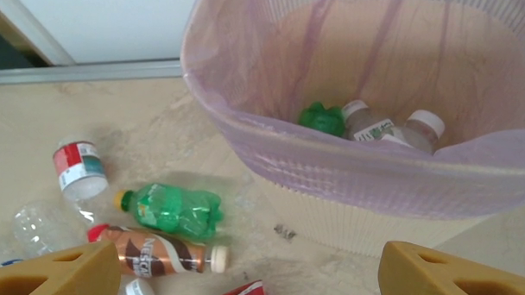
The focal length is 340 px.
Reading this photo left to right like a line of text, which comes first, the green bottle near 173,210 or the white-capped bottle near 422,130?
The green bottle.
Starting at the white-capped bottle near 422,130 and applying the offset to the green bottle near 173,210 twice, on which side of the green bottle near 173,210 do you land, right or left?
Left.
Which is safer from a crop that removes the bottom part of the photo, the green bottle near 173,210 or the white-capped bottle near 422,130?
The white-capped bottle.
